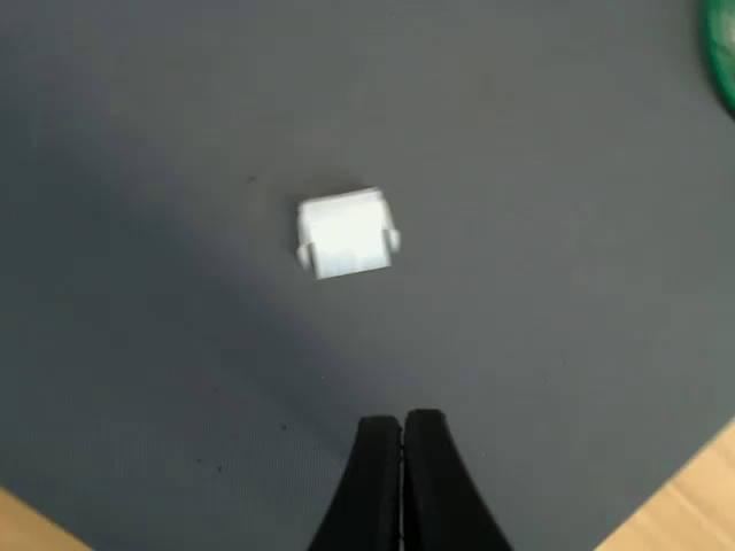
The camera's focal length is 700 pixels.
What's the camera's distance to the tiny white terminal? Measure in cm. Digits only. 21.2
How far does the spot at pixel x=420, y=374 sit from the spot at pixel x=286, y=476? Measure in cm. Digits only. 5.8
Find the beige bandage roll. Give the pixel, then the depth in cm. not in frame
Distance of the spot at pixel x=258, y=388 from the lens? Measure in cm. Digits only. 23.0
